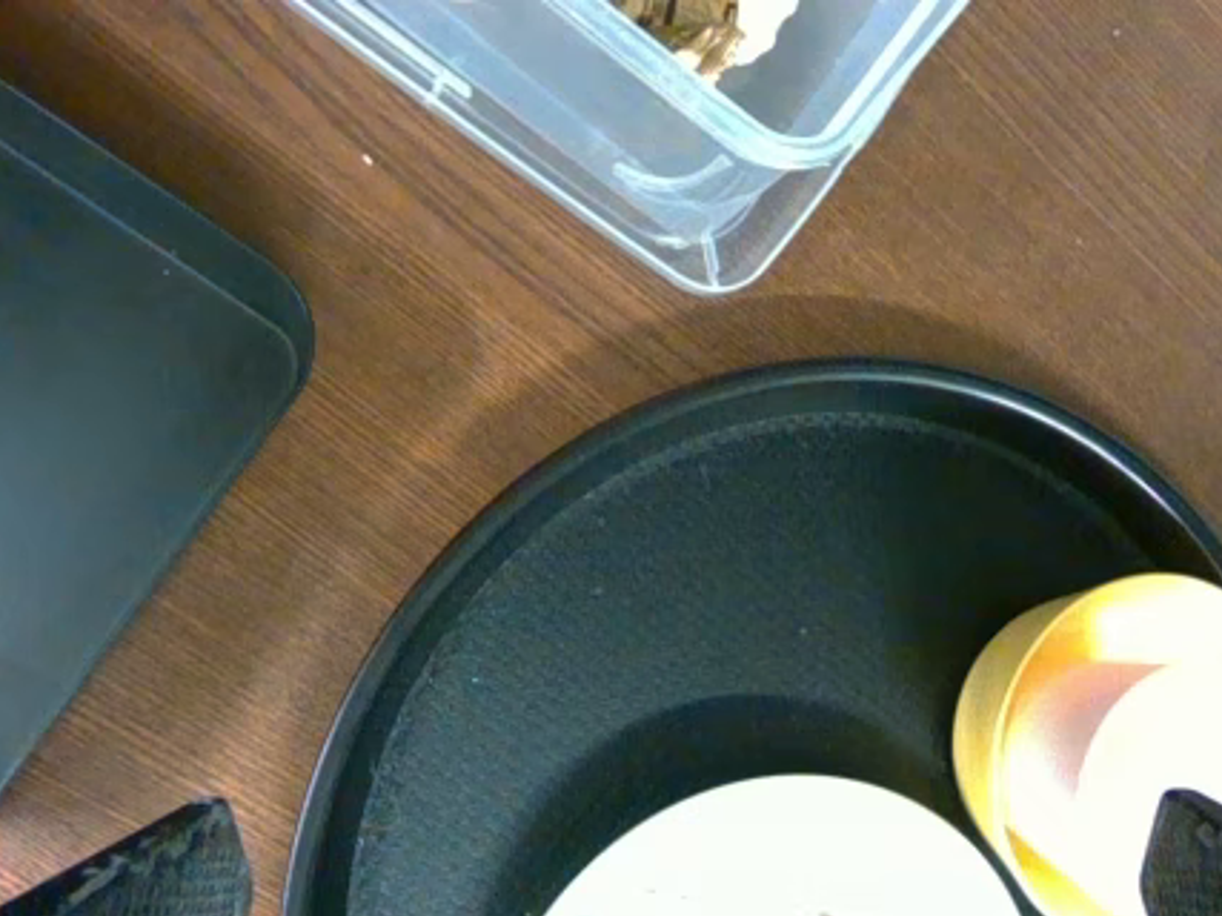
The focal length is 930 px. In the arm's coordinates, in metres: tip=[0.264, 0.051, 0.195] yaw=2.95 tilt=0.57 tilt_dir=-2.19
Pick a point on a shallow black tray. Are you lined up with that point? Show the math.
Shallow black tray: pixel (705, 616)
Spot straight below the gripper: (532, 660)
Error right in the picture ≈ 0.057 m
Error up in the picture ≈ 0.013 m
Picture right, in the arm's axes = (cos(yaw), sin(yaw)) = (cos(2.95), sin(2.95)) = (-0.982, 0.190)
Picture up, in the arm's axes = (-sin(yaw), cos(yaw)) = (-0.190, -0.982)
Move = error right * picture right + error up * picture up = 0.057 * (-0.982, 0.190) + 0.013 * (-0.190, -0.982) = (-0.058, -0.002) m
Target = tip + move = (0.264, 0.051) + (-0.058, -0.002) = (0.206, 0.049) m
Length of the move = sqrt((-0.058)^2 + (-0.002)^2) = 0.058 m
Lined up (within 0.02 m)? 0.058 >= 0.02, so no
